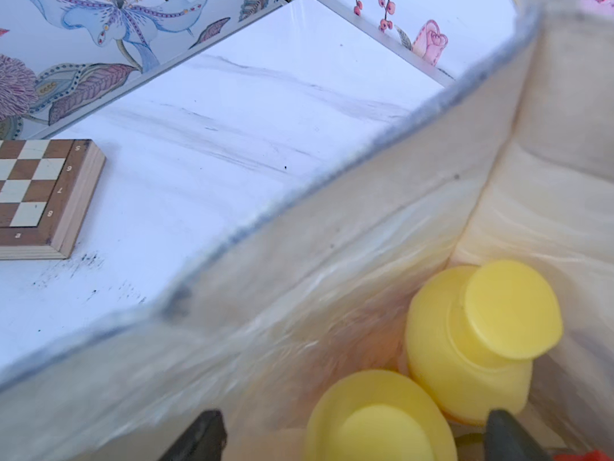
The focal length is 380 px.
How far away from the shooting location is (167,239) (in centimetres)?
41.0

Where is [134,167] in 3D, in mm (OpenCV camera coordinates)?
(-190, -67, 457)

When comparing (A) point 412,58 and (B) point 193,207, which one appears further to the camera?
(A) point 412,58

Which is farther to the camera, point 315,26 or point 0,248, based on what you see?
point 315,26

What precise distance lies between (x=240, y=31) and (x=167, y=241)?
316 mm

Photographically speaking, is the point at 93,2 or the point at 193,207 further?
the point at 93,2

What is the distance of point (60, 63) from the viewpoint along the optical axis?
0.52 metres

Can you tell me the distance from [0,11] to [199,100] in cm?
21.5

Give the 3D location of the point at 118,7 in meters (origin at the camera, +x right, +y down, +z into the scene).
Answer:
(-0.238, -0.267, 0.515)

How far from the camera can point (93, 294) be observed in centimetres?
39.1

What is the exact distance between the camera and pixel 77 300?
0.39 m

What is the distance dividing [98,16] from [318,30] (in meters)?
0.28

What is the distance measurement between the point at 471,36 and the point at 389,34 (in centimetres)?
14.1

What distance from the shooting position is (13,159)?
44.0 cm

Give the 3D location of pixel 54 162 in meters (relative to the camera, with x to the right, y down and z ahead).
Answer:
(-0.258, -0.066, 0.432)

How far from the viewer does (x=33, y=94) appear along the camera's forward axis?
52.7cm

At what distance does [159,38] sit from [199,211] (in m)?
0.30

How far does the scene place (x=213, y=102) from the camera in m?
0.49

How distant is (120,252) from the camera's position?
409 mm

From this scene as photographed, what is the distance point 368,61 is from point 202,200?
27.9 centimetres

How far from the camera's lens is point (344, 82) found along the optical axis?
0.49 metres
